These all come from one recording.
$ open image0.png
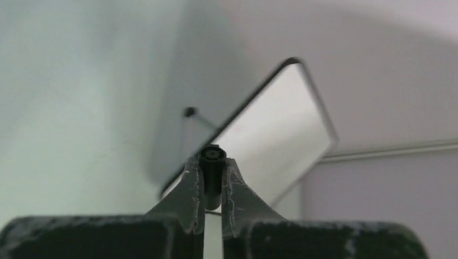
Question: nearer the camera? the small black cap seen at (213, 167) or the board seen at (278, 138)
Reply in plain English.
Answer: Of the small black cap seen at (213, 167) and the board seen at (278, 138), the shallower in depth is the small black cap.

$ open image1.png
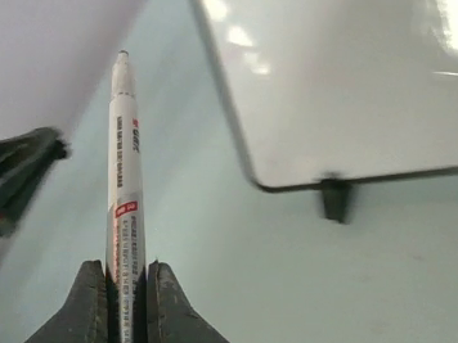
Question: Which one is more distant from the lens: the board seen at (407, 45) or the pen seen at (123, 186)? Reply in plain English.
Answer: Of the two, the board seen at (407, 45) and the pen seen at (123, 186), the farther is the board.

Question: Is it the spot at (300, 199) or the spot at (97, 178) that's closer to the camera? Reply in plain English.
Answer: Of the spot at (300, 199) and the spot at (97, 178), the shallower in depth is the spot at (300, 199).

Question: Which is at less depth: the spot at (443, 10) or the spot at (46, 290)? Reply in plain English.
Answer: Of the spot at (443, 10) and the spot at (46, 290), the shallower in depth is the spot at (443, 10).

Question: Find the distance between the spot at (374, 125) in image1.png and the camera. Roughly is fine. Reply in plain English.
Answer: The camera depth at the spot at (374, 125) in image1.png is 16 in.

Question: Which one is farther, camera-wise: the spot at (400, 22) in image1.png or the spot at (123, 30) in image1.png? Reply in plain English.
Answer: Depth comparison of the spot at (400, 22) in image1.png and the spot at (123, 30) in image1.png: the farther is the spot at (123, 30) in image1.png.

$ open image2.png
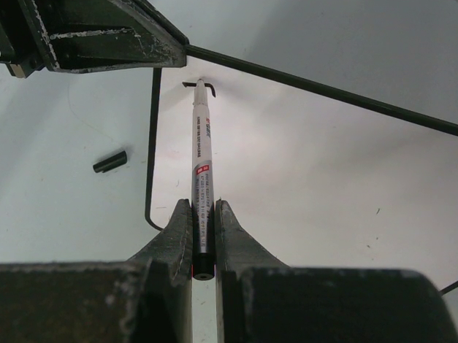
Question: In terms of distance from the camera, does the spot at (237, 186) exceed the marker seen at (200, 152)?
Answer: Yes.

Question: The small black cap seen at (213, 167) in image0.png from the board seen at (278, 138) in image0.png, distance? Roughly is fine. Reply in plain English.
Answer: Taking depth into account, the small black cap seen at (213, 167) in image0.png and the board seen at (278, 138) in image0.png are 10 in apart.

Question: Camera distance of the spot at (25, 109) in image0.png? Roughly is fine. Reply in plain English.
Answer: The z-distance from the camera to the spot at (25, 109) in image0.png is 8 in.

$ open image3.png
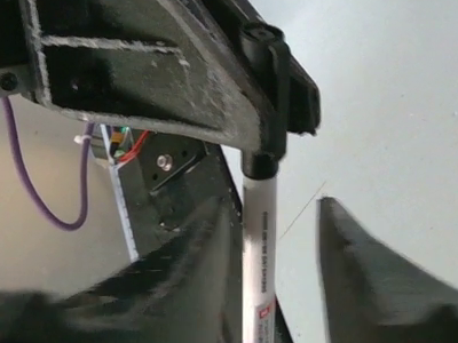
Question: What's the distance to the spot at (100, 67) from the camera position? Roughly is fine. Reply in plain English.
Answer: From the viewpoint of this photo, the spot at (100, 67) is 6 in away.

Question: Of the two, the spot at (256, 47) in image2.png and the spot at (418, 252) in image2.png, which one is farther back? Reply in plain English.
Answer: When the spot at (256, 47) in image2.png and the spot at (418, 252) in image2.png are compared by camera distance, the farther is the spot at (256, 47) in image2.png.

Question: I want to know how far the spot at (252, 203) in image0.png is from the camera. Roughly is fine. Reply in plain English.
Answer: The camera depth at the spot at (252, 203) in image0.png is 3 in.

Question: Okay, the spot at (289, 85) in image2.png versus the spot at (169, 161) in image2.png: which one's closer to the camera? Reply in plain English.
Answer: Of the two, the spot at (289, 85) in image2.png and the spot at (169, 161) in image2.png, the one nearest the camera is the spot at (289, 85) in image2.png.

